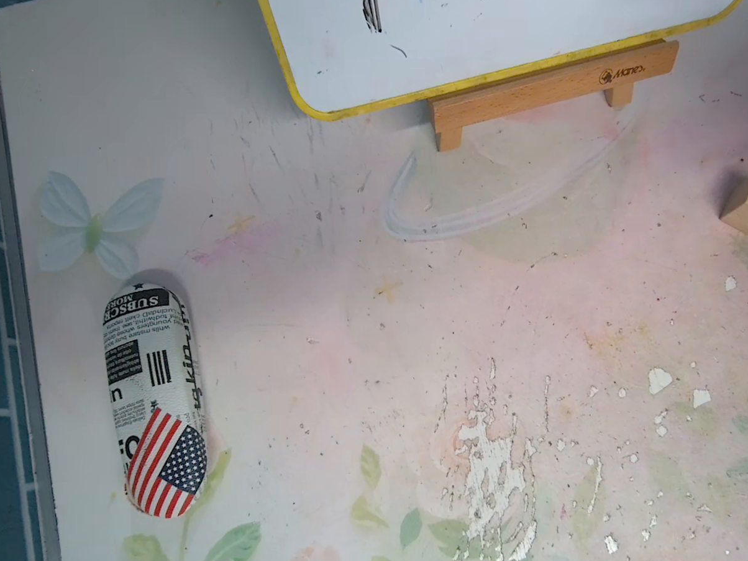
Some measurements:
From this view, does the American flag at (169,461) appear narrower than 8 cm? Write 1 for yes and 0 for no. 1
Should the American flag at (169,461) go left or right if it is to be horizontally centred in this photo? Right.
